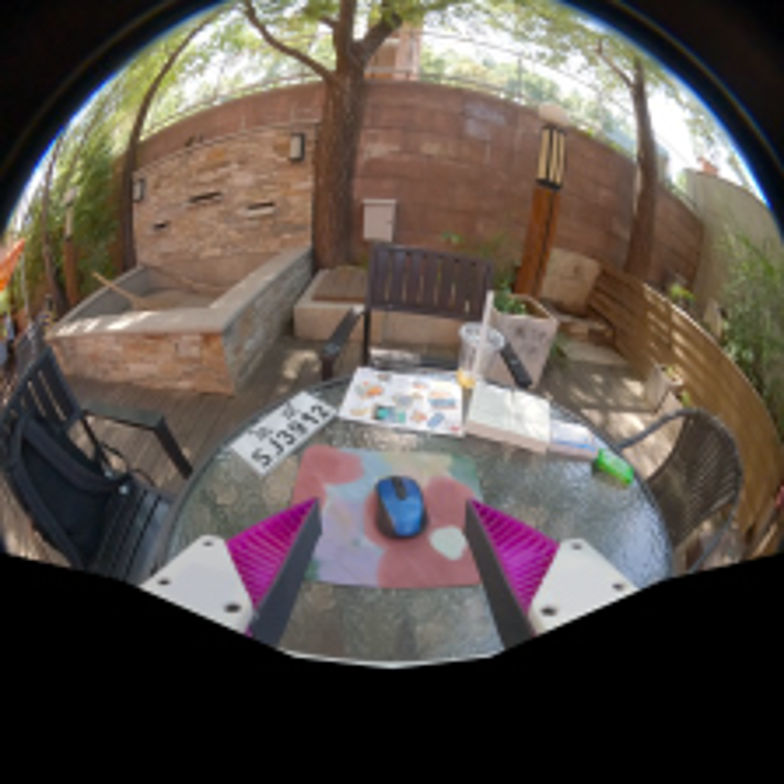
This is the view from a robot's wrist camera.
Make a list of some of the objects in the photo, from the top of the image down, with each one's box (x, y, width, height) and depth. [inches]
- wooden lamp post: [514, 105, 56, 193]; 68.4 in
- gray electrical box: [364, 200, 32, 42]; 106.7 in
- dark outdoor chair: [322, 245, 210, 143]; 44.5 in
- green object: [494, 280, 34, 35]; 68.5 in
- stone planter: [486, 294, 74, 94]; 64.9 in
- clear plastic cup: [458, 322, 46, 66]; 22.3 in
- sticker sheet: [340, 368, 122, 70]; 21.6 in
- white book: [466, 382, 84, 70]; 19.8 in
- sticker sheet: [231, 392, 105, 84]; 18.1 in
- white book: [550, 420, 52, 38]; 18.7 in
- colorful mouse pad: [290, 444, 193, 144]; 12.7 in
- green object: [595, 448, 39, 38]; 17.0 in
- blue computer mouse: [374, 476, 53, 63]; 13.5 in

